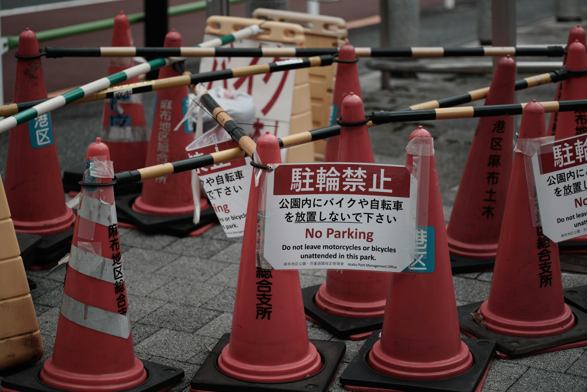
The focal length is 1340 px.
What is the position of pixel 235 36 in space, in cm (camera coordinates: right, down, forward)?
(-45, -124, 1034)

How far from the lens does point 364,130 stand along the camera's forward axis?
6.50 m

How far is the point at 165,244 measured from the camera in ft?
29.9

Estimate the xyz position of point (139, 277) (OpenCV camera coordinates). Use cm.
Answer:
(-94, 50, 812)

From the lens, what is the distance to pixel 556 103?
6719 mm

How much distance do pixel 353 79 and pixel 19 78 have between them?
211cm

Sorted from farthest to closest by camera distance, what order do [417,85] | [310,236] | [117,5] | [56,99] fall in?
[117,5] → [417,85] → [56,99] → [310,236]

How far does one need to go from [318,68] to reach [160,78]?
261cm

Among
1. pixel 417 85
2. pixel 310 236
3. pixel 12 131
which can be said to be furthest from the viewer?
pixel 417 85

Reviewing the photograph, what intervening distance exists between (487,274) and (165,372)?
111 inches

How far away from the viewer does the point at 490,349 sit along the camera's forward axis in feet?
19.7

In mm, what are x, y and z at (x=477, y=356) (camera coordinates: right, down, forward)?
(809, 704, 5887)

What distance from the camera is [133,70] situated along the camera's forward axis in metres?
7.80

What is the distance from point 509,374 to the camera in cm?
594

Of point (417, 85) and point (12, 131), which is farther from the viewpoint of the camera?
point (417, 85)

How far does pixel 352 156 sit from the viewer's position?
6.51m

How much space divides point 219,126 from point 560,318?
1.95 metres

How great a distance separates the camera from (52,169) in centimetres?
870

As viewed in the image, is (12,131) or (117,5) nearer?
(12,131)

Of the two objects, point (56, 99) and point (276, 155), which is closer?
point (276, 155)

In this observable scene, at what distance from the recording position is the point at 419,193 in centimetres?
542

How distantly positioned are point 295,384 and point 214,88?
596cm

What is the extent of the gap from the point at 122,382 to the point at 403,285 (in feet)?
4.04
